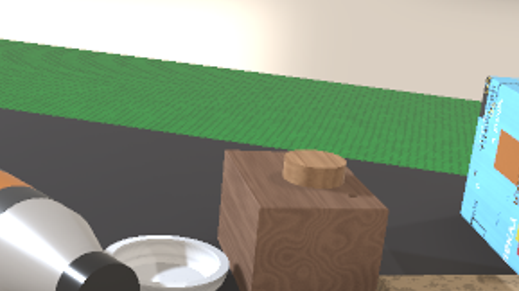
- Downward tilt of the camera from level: 16 degrees
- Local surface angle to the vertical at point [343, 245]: 0 degrees
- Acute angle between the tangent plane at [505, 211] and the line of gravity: 0 degrees
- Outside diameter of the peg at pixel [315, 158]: 2.9 cm
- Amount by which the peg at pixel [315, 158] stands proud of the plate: 1.0 cm
